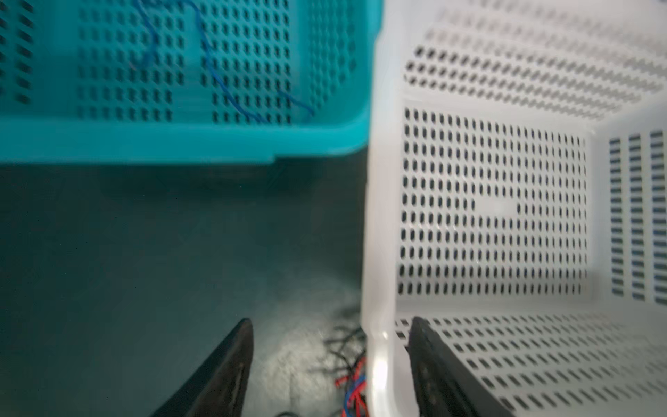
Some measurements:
the teal basket @ 181,141 distance from pixel 396,33 - 0.12 m
depth reading for the teal basket @ 181,141 - 0.10 m
pixel 308,315 to pixel 306,303 straight line - 0.01 m
pixel 306,242 distance from lens - 0.21 m
pixel 466,240 depth estimate - 0.24 m
